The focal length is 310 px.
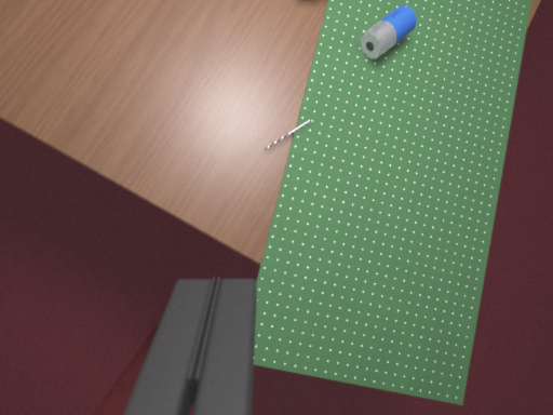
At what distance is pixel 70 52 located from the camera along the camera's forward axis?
33.7 centimetres

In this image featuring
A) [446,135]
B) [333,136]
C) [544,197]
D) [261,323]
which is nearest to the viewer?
[261,323]

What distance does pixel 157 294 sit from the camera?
107.5 centimetres

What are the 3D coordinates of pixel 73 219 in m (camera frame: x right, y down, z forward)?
(-0.678, 0.042, 1.049)

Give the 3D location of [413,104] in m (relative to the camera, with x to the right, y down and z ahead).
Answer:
(0.174, -0.131, 0.399)

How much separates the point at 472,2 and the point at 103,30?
472mm

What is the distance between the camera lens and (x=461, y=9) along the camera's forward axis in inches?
16.61

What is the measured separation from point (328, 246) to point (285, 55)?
0.770 ft

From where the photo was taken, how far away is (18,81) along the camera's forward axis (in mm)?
326

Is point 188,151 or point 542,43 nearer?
point 188,151

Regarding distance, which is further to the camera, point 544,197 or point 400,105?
point 544,197

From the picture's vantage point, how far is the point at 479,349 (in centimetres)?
126.3

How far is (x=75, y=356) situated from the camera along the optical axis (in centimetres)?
101.9

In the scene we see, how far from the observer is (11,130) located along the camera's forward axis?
1.037 metres

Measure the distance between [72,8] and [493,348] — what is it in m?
1.647

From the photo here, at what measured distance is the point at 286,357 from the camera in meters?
0.349

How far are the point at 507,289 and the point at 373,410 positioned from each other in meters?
0.743
